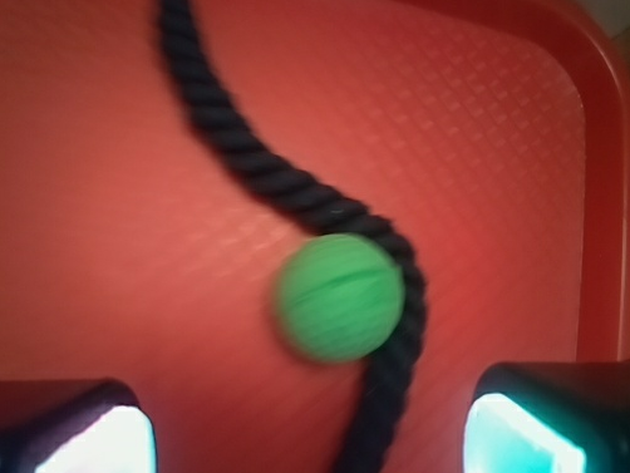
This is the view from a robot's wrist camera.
Looking at this photo, what's the depth of pixel column 586, row 287?
a. 18.4 cm
b. 10.0 cm
a.
I'm trying to figure out if pixel column 378, row 108 or pixel column 256, row 422 is closer to the camera. Which?
a. pixel column 378, row 108
b. pixel column 256, row 422
b.
From the camera's point of view, which is nearer: pixel column 512, row 47 or pixel column 6, row 108?
a. pixel column 6, row 108
b. pixel column 512, row 47
a.
How far is it from pixel column 384, row 235 over to pixel column 512, row 47?
a. 22.6 cm
b. 42.9 cm
c. 11.9 cm
c.
If you stretched a string from pixel column 378, row 108 straight to pixel column 256, row 422, how long would it be?
a. 3.9 cm
b. 7.2 cm
c. 13.6 cm
c.
Give me the depth of pixel column 384, row 235.
a. 48.1 cm
b. 16.0 cm
c. 27.7 cm
d. 9.2 cm
b.
What distance separates pixel column 438, row 464 from the camera?
a. 8.9 cm
b. 16.0 cm
c. 28.9 cm
d. 4.9 cm
b.
